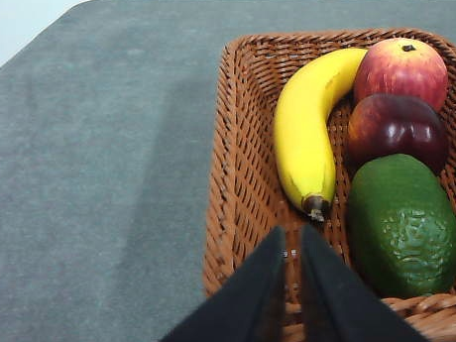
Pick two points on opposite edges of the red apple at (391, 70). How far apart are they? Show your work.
Physical size ≈ 6.5 cm
Edge pixels: (359, 67), (448, 77)
Size in the image = √((448 - 359)² + (77 - 67)²) = 90 px
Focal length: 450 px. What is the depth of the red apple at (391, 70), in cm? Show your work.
Depth = focal length · physical size / size in the image = 450 · 6.5 / 90 = 32.5 cm
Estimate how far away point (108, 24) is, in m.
0.592
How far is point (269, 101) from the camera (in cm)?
38.6
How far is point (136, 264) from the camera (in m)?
0.259
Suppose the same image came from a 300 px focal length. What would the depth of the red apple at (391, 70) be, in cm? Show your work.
Depth = focal length · physical size / size in the image = 300 · 6.5 / 90 = 21.7 cm
